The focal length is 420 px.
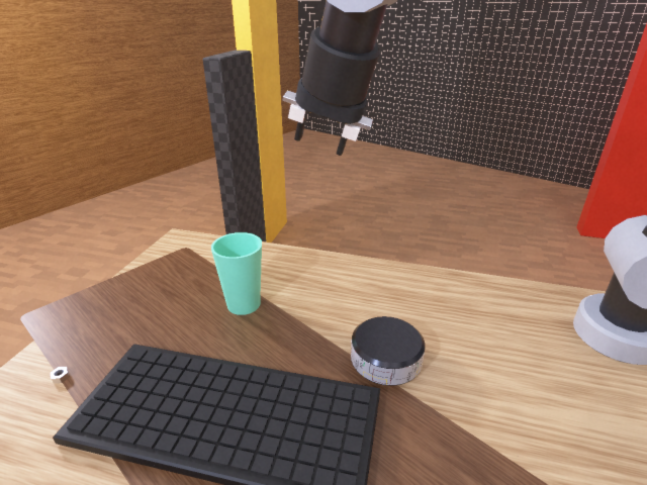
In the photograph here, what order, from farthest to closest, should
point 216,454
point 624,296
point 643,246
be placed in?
point 624,296 → point 643,246 → point 216,454

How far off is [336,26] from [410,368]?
36.2 centimetres

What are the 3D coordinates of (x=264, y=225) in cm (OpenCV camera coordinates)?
(-29.5, -8.3, 210.9)

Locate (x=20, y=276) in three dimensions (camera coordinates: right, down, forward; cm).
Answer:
(-145.5, 16.3, 202.9)

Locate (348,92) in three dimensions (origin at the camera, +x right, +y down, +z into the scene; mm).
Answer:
(26, -159, 447)

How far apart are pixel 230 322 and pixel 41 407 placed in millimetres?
222

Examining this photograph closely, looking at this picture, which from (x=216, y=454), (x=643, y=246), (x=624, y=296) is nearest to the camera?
(x=216, y=454)

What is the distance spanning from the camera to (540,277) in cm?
202.2

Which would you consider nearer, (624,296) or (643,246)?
(643,246)

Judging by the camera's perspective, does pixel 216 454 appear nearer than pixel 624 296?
Yes

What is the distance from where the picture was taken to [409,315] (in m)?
0.580

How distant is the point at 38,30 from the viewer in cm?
229.5

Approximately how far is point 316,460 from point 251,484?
0.199 feet

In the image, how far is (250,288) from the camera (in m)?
0.559

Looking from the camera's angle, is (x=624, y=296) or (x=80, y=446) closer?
(x=80, y=446)

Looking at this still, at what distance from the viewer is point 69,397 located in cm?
46.1

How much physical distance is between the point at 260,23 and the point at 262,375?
173.5cm

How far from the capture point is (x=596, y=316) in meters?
0.524

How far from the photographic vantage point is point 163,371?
18.55 inches

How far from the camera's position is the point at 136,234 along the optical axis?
2.381 meters

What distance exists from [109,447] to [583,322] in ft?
1.807

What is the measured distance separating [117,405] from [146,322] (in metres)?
0.150

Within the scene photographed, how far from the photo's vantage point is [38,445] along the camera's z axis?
0.413m
